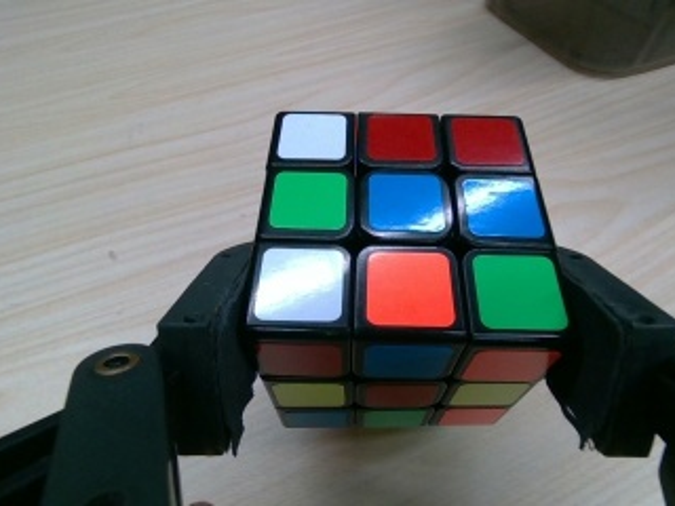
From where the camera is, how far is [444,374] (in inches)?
3.16

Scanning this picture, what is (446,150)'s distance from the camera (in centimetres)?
9.2

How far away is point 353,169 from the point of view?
9.0 centimetres

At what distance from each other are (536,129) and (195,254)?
6.99 inches

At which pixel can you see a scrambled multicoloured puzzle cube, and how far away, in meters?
(403, 226), 0.082 meters

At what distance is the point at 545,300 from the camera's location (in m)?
0.074

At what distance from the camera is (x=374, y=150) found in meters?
0.091

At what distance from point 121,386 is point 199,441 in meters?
0.017

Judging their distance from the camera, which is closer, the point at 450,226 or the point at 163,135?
the point at 450,226

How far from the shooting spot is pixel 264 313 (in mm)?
74

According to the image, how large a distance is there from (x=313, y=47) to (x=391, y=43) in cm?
5.0

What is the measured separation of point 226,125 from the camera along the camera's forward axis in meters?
0.242

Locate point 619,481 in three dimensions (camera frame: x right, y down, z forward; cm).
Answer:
(8.3, 6.7, 13.0)

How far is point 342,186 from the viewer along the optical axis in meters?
0.087

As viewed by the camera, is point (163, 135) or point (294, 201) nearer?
point (294, 201)

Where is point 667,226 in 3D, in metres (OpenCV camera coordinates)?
(0.141, -0.011, 0.187)

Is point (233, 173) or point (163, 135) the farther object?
point (163, 135)
